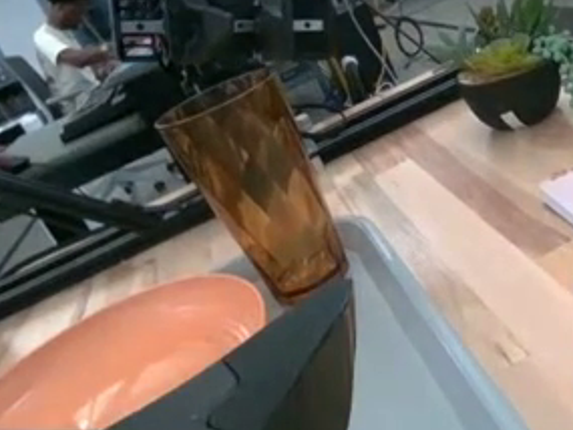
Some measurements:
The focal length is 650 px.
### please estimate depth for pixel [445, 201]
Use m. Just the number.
0.533

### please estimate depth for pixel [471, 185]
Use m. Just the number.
0.538

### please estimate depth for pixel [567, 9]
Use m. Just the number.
3.889

